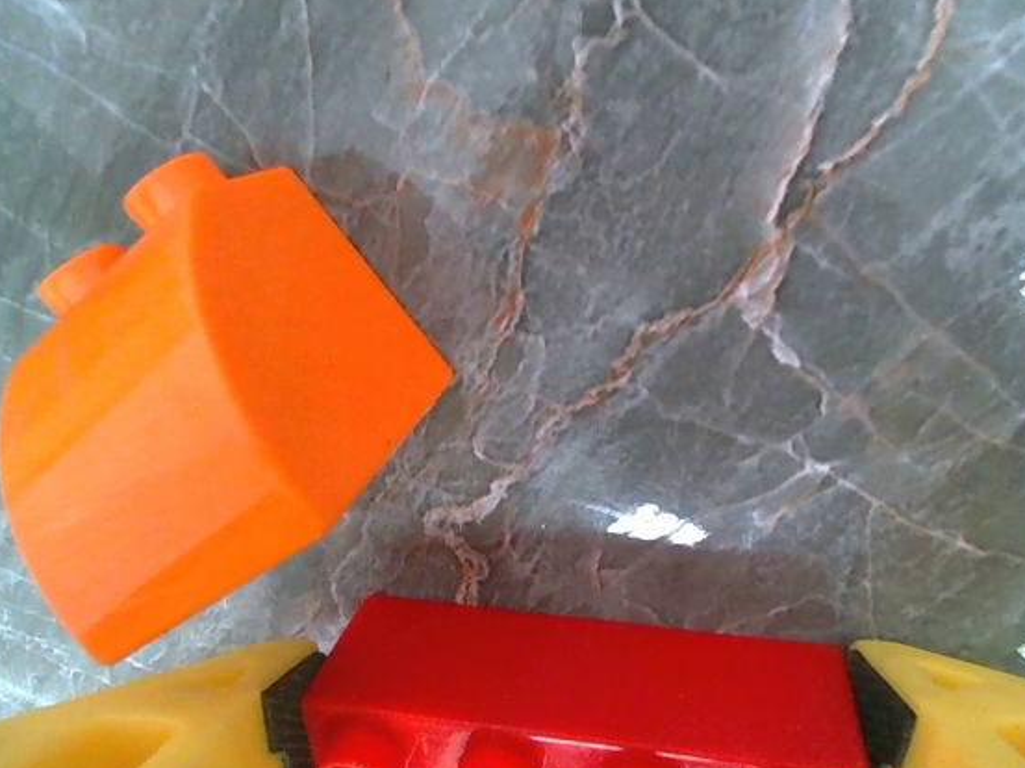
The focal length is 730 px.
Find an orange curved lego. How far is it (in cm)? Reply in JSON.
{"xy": [204, 396], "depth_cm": 5.5}
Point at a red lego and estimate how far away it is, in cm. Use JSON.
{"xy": [575, 702], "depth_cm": 8.1}
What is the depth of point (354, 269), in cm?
7.6
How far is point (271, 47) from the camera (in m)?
0.071
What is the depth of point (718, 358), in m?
0.077
